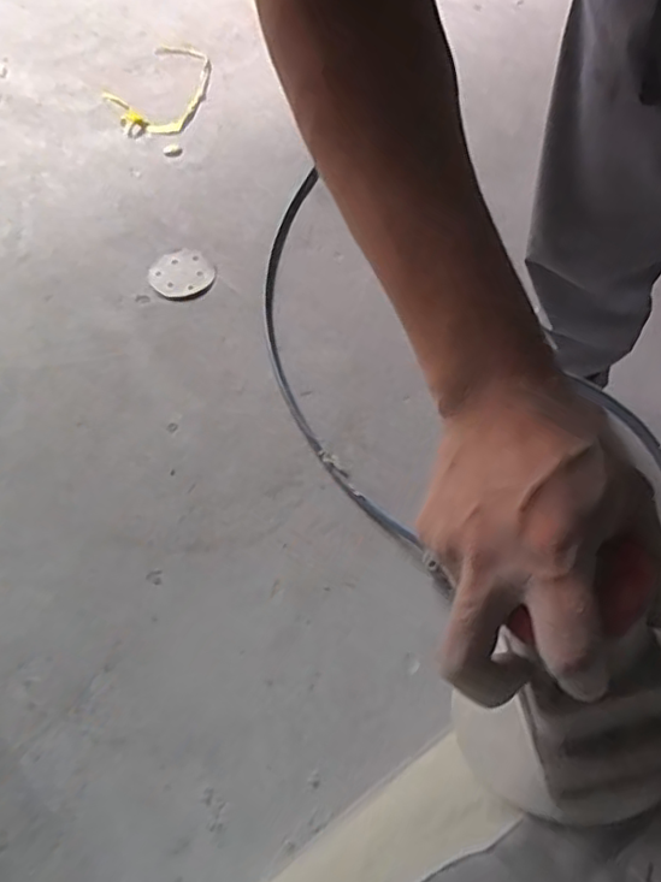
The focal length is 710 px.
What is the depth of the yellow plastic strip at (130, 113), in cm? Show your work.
Endpoints: (102, 93), (207, 93)
Actual size ≈ 23.2 cm
Size in pixels = 207 − 102 = 105 px
Depth = focal length × actual size / size in pixels = 710 × 23.2 / 105 = 156.9 cm
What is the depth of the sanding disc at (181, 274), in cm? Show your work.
Endpoints: (146, 275), (216, 274)
Actual size ≈ 12.8 cm
Size in pixels = √((216 − 146)² + (275 − 274)²) = 70 px
Depth = focal length × actual size / size in pixels = 710 × 12.8 / 70 = 129.8 cm
